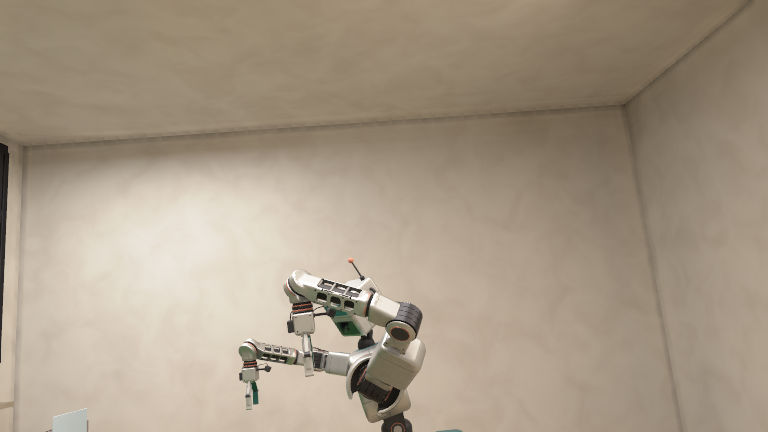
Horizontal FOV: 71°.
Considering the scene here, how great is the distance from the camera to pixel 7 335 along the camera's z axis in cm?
472.8

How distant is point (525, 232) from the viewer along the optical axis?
5203 millimetres

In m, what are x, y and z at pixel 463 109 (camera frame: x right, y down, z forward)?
(0.775, -1.038, 5.241)

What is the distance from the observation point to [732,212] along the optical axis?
4.043 metres

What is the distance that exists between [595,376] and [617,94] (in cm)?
268.8

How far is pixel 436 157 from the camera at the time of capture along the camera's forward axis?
5.310 m

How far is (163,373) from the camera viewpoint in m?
4.833

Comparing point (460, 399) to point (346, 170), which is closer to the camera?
point (460, 399)

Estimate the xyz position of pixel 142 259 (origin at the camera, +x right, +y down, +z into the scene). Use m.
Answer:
(-2.252, 0.406, 5.015)

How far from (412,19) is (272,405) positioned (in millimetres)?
3461

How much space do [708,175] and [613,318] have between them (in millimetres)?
1573

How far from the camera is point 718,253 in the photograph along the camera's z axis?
13.899ft

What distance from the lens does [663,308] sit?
16.639 ft

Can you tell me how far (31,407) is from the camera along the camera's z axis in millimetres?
4738

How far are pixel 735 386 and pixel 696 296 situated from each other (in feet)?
2.472

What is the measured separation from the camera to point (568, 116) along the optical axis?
5.444m

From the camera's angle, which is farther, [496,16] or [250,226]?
[250,226]

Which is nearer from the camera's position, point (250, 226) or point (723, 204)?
point (723, 204)

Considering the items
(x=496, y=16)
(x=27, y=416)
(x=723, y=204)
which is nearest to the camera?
(x=496, y=16)

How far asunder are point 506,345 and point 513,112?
2.295 meters

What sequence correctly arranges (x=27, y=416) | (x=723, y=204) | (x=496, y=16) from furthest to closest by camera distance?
1. (x=27, y=416)
2. (x=723, y=204)
3. (x=496, y=16)

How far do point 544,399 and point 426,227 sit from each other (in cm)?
190.8

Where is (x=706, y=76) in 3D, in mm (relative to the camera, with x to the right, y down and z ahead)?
(2526, -1093, 4213)
